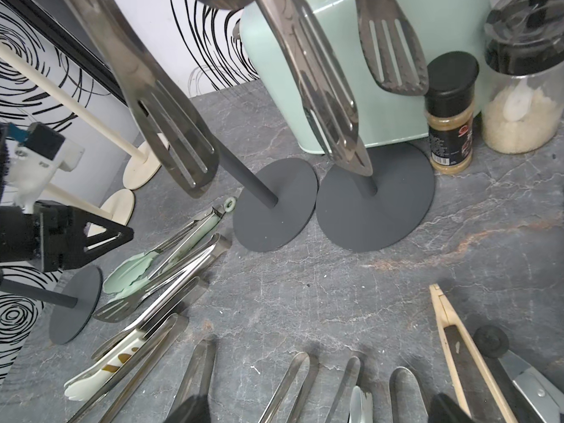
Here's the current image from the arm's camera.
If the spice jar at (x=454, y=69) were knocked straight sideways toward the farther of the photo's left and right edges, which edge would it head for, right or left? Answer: left
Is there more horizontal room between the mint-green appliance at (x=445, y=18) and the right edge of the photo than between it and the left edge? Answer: no
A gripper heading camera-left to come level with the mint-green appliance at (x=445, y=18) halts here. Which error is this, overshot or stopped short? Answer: overshot
